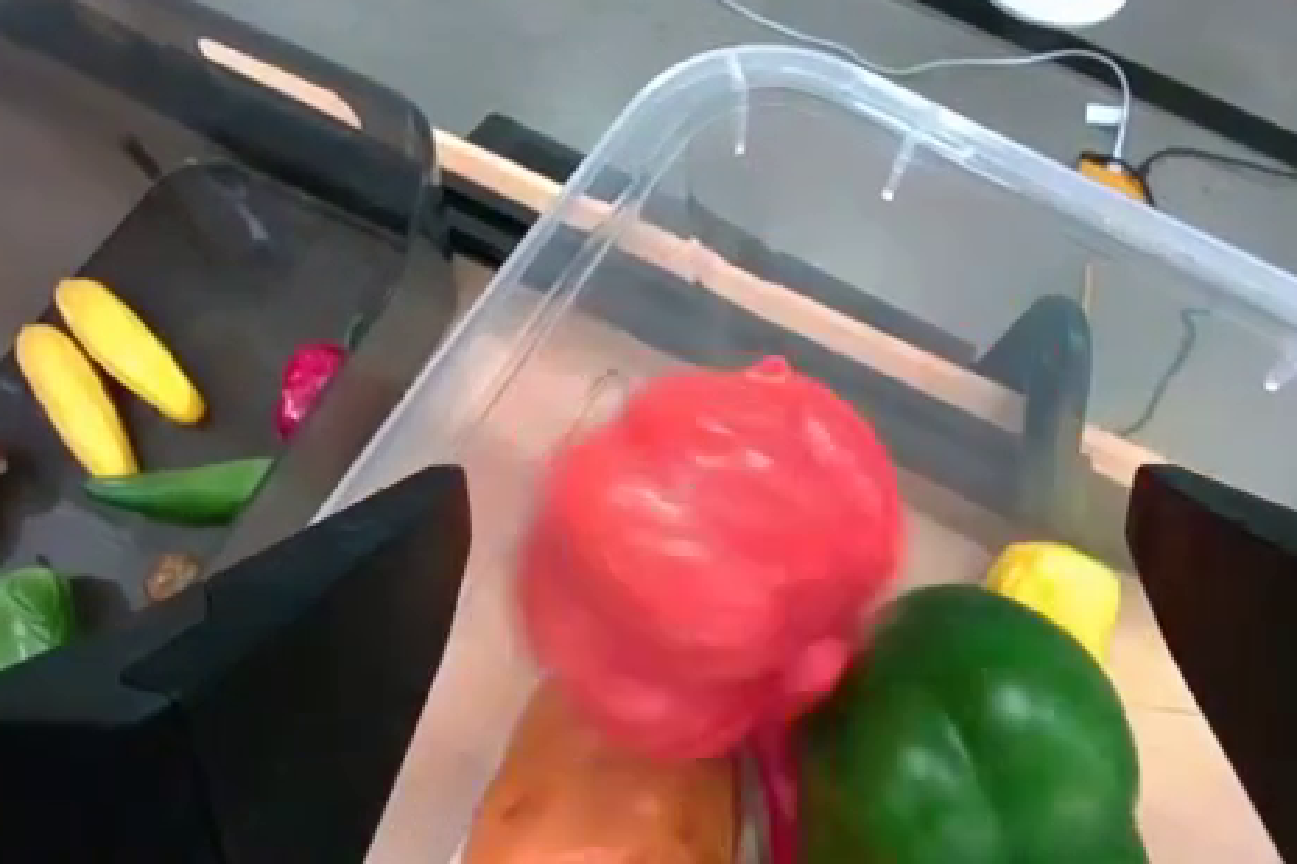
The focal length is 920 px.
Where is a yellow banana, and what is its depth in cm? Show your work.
Position in the image: (121, 348)
Endpoints: (60, 283), (199, 421)
Span in the image = √((199 − 60)² + (421 − 283)²) = 196 px
Actual span ≈ 6.4 cm
Depth = focal length × actual span / span in the image = 920 × 6.4 / 196 = 30.0 cm
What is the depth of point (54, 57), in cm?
27.0
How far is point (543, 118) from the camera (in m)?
1.362
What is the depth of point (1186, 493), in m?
0.097
